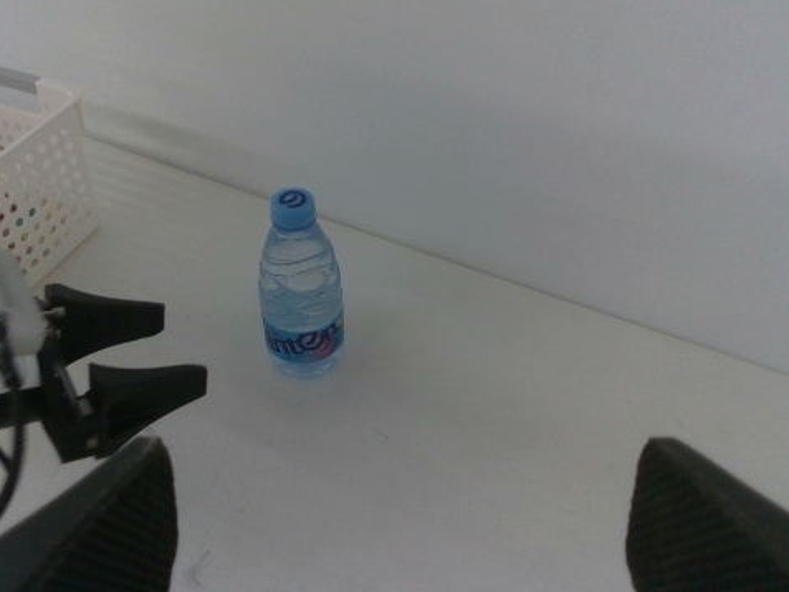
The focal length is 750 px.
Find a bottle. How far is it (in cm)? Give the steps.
Pixel: (301, 300)
Opposite edges: (258, 285), (339, 279)
Apparent size = √((339 - 258)² + (285 - 279)²) = 81 px
Physical size ≈ 6.1 cm
Depth = focal length × physical size / apparent size = 750 × 6.1 / 81 = 56.5 cm
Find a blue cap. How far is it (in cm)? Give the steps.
Pixel: (293, 214)
Opposite edges: (272, 209), (315, 209)
Apparent size = 315 - 272 = 43 px
Physical size ≈ 3.0 cm
Depth = focal length × physical size / apparent size = 750 × 3.0 / 43 = 52.3 cm
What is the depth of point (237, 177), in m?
0.803
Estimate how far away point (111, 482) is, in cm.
9.9
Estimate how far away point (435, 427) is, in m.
0.590
